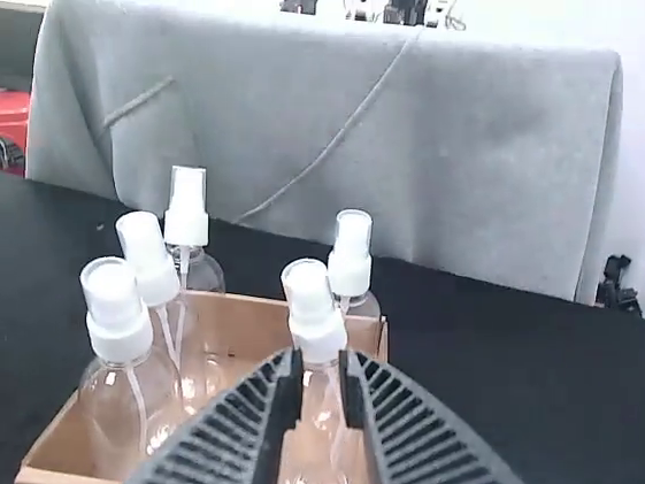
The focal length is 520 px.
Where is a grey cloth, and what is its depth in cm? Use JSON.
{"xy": [455, 171], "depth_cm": 48.0}
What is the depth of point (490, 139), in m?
0.467
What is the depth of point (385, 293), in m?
0.440
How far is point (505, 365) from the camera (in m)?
0.379
